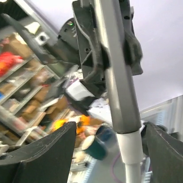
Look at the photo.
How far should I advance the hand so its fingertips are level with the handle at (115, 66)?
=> 35 mm from the fingertips.
